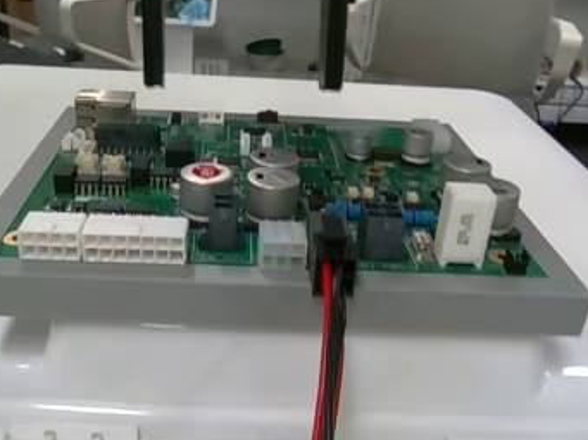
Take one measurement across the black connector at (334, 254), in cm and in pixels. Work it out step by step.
Physical span: about 1.4 cm
Edges: (309, 254), (356, 254)
Span in the image = 356 - 309 = 47 px
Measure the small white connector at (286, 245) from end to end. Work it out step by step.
Physical span: about 1.4 cm
Edges: (259, 245), (306, 245)
Span in the image = 306 - 259 = 47 px
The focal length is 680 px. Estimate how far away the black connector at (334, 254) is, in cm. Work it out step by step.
Depth = focal length * physical span / span in the image = 680 * 1.4 / 47 = 20.3 cm
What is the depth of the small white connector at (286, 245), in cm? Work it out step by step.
Depth = focal length * physical span / span in the image = 680 * 1.4 / 47 = 20.3 cm
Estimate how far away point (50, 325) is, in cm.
22.3
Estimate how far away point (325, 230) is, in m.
0.206
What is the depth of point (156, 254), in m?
0.208
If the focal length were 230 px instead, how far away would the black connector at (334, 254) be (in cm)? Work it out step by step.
Depth = focal length * physical span / span in the image = 230 * 1.4 / 47 = 6.9 cm
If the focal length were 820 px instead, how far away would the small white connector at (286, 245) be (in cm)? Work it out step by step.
Depth = focal length * physical span / span in the image = 820 * 1.4 / 47 = 24.4 cm
